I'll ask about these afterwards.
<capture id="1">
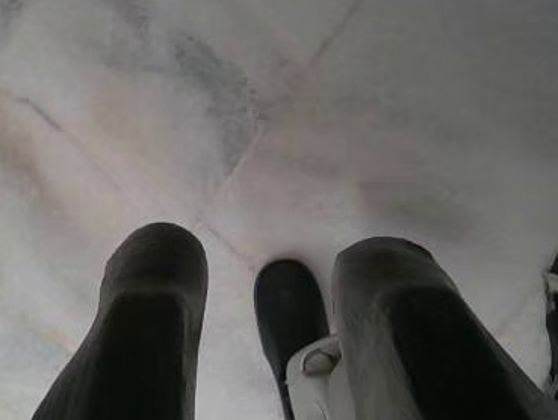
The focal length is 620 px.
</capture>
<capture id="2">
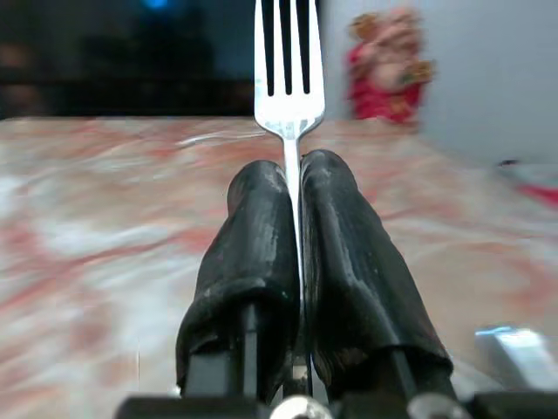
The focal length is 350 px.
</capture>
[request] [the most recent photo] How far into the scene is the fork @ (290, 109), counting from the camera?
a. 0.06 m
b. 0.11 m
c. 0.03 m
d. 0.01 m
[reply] b
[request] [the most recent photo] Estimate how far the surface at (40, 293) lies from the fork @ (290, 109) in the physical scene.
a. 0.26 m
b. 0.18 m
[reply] a
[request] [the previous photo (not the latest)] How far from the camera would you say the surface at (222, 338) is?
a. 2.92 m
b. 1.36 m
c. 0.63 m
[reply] c
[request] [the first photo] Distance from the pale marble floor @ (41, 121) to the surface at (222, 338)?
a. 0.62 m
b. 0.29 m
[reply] b
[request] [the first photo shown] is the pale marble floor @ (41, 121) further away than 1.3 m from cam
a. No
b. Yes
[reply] a
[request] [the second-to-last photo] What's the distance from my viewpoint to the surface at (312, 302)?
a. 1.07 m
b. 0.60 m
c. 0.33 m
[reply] b
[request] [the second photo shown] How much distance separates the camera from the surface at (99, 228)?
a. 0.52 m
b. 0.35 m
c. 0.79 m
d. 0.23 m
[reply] b
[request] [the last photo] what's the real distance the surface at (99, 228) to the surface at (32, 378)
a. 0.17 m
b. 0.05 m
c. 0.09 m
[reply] a
